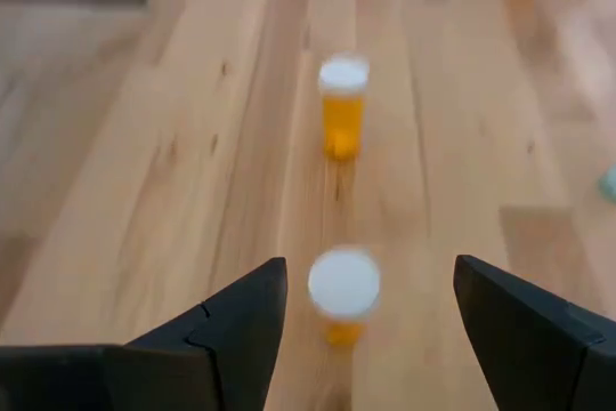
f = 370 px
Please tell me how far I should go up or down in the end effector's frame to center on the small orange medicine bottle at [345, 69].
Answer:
0.058 m up
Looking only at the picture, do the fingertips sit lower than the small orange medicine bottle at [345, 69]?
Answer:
yes
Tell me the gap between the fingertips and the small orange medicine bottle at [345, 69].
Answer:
0.129 m
